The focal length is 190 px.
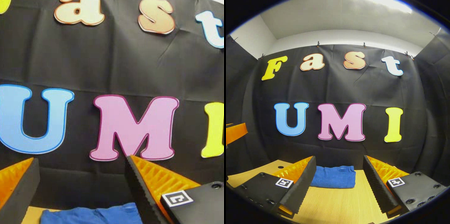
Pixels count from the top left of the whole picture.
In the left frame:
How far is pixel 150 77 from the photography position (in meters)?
0.767

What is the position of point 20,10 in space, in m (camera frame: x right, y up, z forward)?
(-0.397, 0.502, 0.659)

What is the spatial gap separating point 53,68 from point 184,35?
63.0cm

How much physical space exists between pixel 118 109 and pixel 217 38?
70.2 centimetres

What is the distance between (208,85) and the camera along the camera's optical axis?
82.8cm

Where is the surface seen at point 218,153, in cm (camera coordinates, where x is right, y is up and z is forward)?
(56.1, -26.9, 87.8)

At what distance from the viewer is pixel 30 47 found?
676 mm

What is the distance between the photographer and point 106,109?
2.410 ft

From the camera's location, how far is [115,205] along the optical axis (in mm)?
780

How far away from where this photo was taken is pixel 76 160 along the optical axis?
73.9cm

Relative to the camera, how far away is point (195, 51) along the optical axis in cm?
81.2

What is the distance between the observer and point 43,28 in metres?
0.681

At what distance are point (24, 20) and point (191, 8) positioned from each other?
86.5 cm

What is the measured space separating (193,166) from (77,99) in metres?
0.655

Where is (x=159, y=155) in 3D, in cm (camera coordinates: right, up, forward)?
(21.1, -22.0, 80.2)

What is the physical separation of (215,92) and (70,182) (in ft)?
2.605

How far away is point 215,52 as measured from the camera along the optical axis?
2.744 feet

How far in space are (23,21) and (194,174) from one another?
3.735ft
